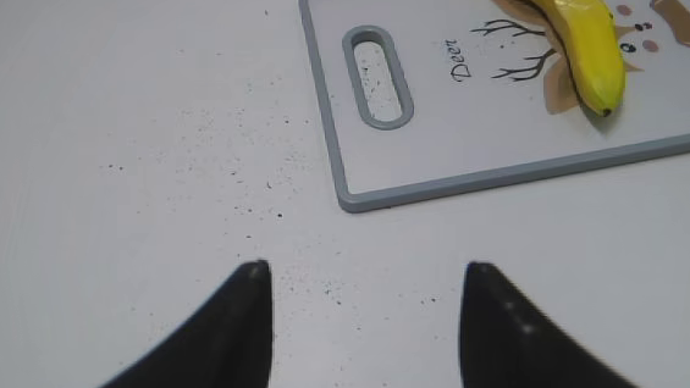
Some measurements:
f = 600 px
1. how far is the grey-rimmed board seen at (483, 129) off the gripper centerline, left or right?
Right: 8.5 centimeters
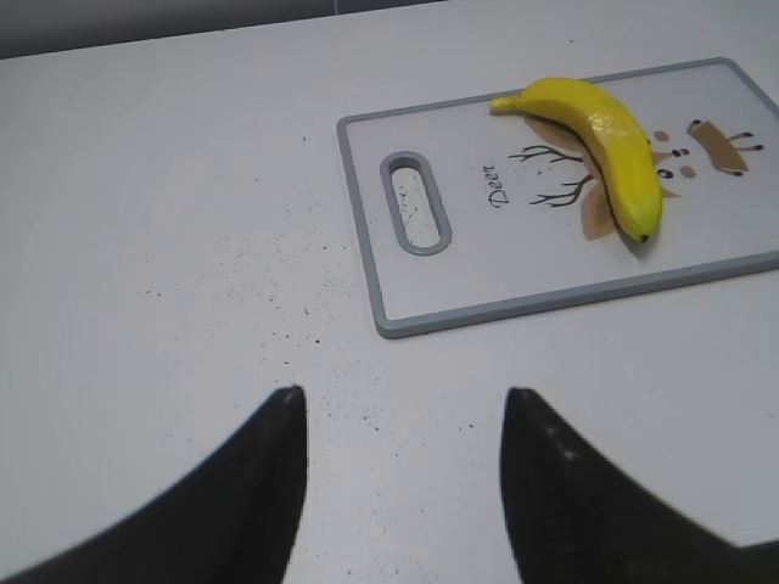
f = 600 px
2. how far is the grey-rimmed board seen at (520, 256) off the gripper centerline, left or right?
Right: 8.5 centimeters
